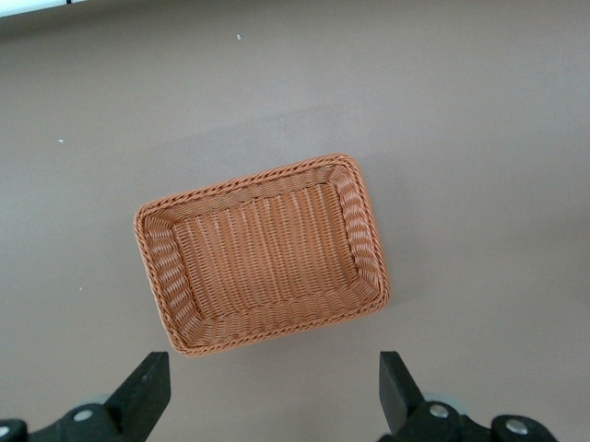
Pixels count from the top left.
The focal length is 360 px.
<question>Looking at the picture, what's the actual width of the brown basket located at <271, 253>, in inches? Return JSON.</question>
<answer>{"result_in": 9}</answer>
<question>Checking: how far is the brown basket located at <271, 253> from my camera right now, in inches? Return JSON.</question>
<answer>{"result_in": 23}</answer>
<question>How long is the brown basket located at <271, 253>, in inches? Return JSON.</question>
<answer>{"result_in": 13}</answer>
